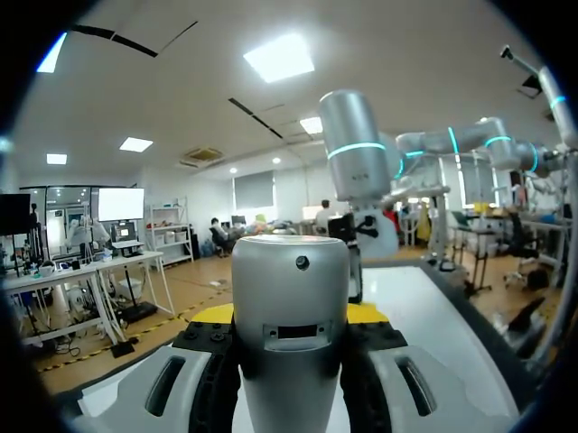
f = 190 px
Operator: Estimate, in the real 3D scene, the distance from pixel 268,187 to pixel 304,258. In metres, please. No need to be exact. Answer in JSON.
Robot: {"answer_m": 5.4}
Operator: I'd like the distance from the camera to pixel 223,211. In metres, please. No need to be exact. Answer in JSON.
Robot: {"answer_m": 5.9}
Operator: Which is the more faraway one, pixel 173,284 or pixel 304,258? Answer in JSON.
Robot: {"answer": "pixel 173,284"}
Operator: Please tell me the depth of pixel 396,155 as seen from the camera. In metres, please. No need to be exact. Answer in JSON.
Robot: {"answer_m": 0.3}
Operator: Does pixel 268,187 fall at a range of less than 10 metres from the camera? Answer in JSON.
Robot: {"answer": true}
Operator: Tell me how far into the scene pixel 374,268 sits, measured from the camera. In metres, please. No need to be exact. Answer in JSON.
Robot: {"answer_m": 0.7}
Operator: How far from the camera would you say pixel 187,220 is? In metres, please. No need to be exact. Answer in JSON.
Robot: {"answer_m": 4.5}
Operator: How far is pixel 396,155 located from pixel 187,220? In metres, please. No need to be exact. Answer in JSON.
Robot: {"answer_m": 5.2}
